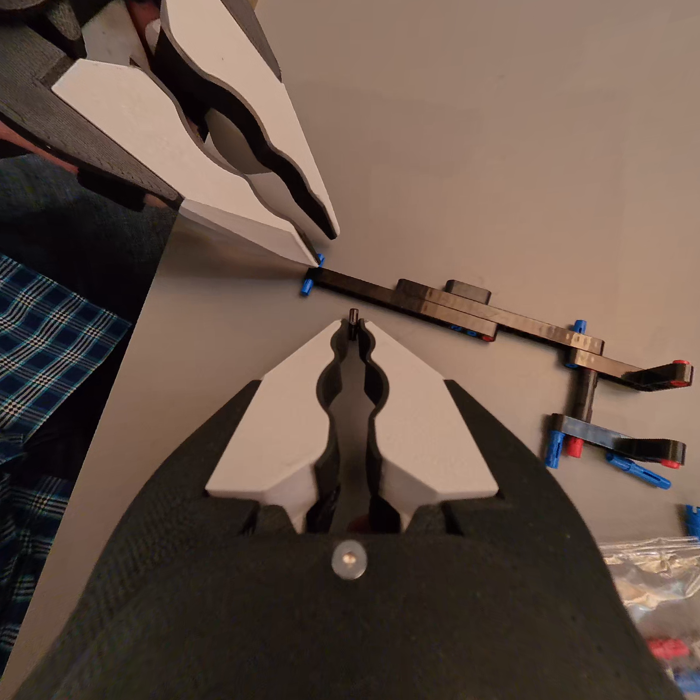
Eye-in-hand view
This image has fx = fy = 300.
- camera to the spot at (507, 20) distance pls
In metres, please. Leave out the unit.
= 0.210
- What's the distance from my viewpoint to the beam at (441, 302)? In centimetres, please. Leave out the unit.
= 15.2
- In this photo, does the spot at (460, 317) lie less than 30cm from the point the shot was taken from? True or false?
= true
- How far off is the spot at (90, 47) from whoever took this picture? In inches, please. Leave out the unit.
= 4.1
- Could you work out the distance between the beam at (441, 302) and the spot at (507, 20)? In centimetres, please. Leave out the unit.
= 22.4
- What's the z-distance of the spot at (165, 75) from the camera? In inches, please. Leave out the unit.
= 4.7
